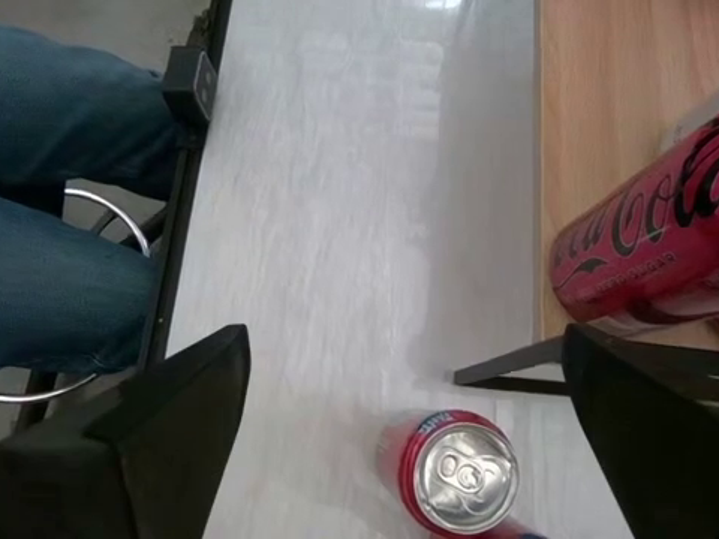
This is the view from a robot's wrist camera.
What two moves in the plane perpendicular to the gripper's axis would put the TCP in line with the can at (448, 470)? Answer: Right 3.1 cm / down 12.4 cm.
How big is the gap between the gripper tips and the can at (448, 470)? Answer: 16.0 cm.
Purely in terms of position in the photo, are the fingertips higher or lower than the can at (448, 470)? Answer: Higher.
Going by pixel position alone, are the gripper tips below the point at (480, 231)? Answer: Yes.
